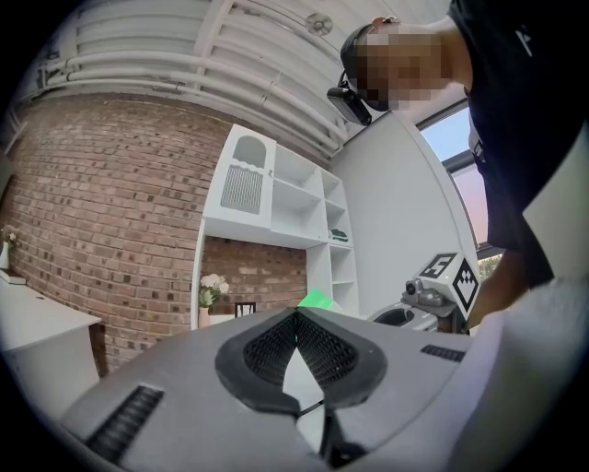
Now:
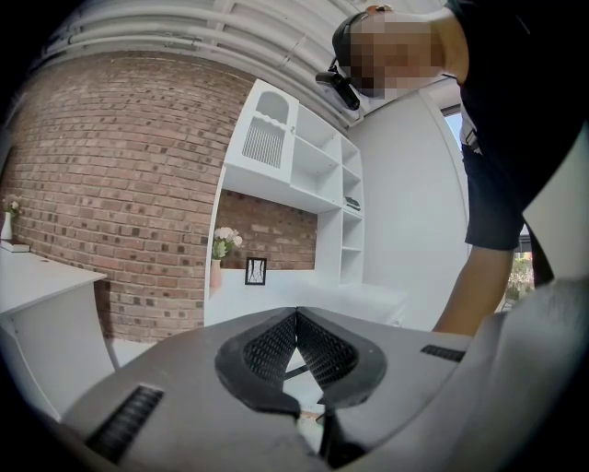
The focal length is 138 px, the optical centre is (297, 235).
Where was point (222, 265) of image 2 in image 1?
[211, 312]
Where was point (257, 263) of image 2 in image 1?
[246, 307]
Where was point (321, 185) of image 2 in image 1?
[306, 221]
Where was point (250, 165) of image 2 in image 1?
[229, 215]
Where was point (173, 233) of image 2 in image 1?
[162, 281]
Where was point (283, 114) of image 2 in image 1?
[261, 158]
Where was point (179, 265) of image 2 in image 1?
[170, 311]
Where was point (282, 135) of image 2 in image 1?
[261, 180]
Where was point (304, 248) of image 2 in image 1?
[295, 285]
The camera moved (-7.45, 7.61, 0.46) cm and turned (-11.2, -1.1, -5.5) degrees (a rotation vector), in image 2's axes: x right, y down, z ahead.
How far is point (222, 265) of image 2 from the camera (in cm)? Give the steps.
Same point in image 1: (211, 312)
Lens distortion: too large to triangulate
Depth by eye ≈ 74.4 cm
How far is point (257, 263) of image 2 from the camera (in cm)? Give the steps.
Same point in image 1: (246, 307)
Lens distortion: too large to triangulate
Depth by eye ≈ 75.8 cm
